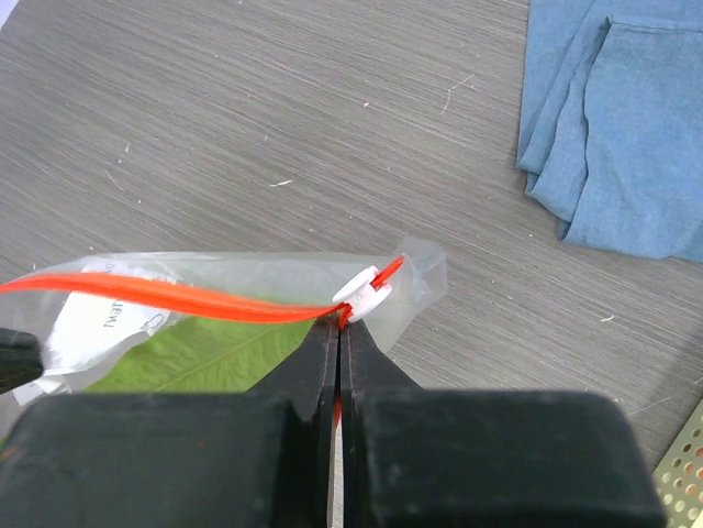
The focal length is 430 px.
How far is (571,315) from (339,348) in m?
0.357

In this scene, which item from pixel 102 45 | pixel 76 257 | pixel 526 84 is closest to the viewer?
pixel 526 84

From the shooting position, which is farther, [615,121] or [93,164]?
[93,164]

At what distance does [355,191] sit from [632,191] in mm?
252

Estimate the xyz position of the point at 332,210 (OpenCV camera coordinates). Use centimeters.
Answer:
(-1.4, -6.0, 44.2)

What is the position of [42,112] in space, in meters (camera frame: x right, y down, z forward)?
(-0.358, -0.184, 0.503)

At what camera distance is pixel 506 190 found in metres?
0.424

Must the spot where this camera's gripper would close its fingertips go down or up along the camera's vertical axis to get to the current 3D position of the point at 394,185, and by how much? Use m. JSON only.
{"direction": "up", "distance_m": 0.103}

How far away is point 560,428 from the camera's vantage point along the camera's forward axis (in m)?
0.033

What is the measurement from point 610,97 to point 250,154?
355mm

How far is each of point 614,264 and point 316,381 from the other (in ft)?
1.334

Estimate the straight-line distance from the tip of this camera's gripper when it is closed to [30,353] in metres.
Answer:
0.130

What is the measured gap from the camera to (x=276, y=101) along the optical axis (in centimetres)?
47.0

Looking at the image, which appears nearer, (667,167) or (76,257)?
(667,167)

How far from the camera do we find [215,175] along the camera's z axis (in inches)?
18.26

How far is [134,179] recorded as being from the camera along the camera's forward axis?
0.474 metres

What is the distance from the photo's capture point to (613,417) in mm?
34

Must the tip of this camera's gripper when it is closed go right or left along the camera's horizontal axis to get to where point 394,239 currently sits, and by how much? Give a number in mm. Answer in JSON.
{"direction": "right", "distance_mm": 51}

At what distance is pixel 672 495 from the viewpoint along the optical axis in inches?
14.31

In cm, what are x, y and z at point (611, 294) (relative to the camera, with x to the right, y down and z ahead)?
(24.6, 2.3, 39.7)

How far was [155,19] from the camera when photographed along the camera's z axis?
19.94 inches

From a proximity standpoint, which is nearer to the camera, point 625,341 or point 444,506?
point 444,506

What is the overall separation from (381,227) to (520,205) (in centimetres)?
13.7

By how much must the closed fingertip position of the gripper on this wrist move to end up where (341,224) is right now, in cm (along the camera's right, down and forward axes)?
(-0.2, -6.2, 28.9)

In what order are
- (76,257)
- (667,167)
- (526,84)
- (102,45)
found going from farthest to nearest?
(102,45) > (76,257) > (526,84) > (667,167)

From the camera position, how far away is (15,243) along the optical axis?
0.479m

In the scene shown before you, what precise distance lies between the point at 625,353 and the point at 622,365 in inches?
0.45
